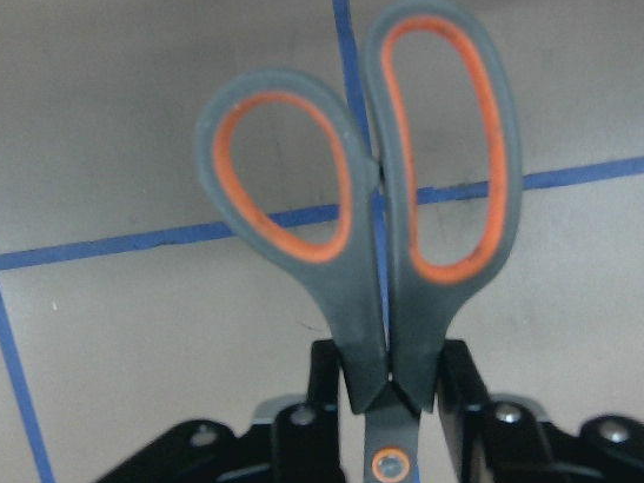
Depth of the spot at (137, 358) from the viewer? Roughly is fine. -> 14 in
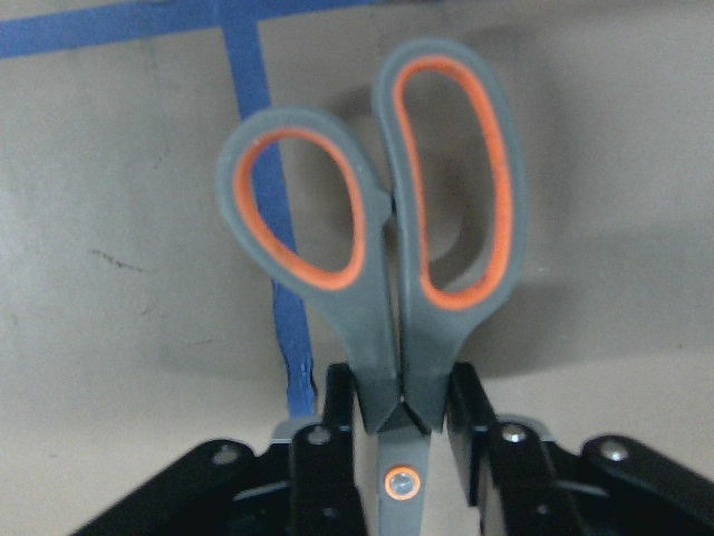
Depth of the spot at (228, 250) from the viewer? Roughly is fine. -> 6 in
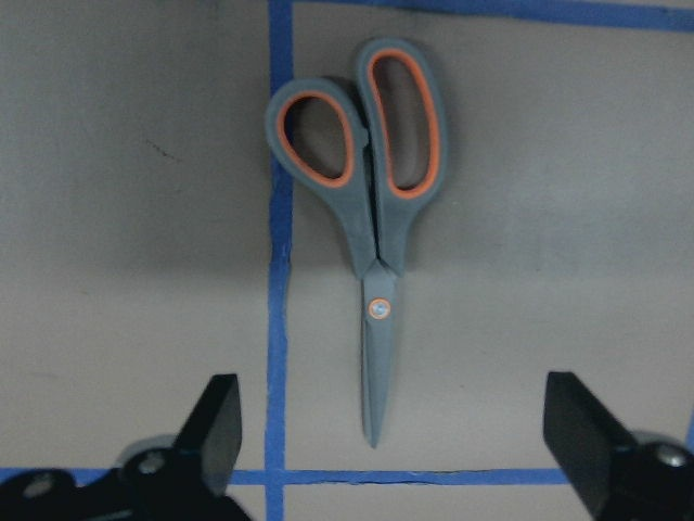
Depth of the spot at (61, 262) from the viewer? Roughly is fine. -> 9 in
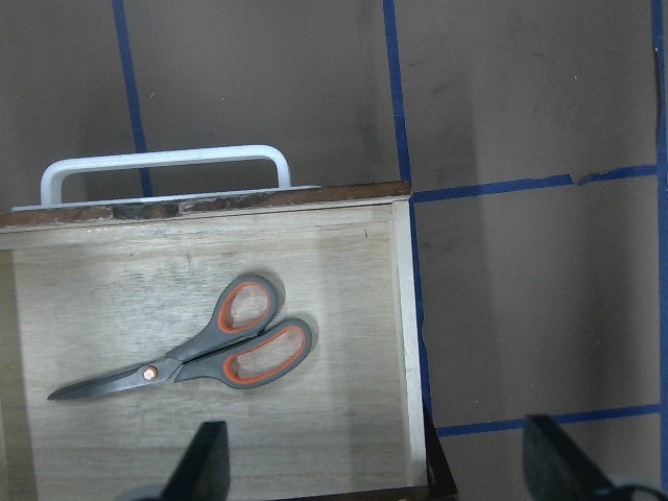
Depth of the spot at (399, 282) from the viewer? Roughly is fine. -> 12 in
